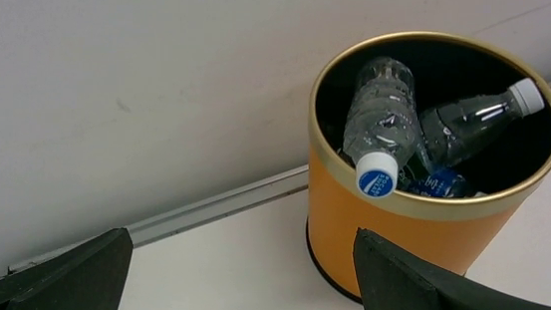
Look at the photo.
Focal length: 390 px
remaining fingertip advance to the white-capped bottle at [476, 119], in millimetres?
approx. 203 mm
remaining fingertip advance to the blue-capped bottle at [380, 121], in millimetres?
approx. 167 mm
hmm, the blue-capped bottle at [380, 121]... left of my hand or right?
right
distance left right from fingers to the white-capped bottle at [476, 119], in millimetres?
right: 217 mm
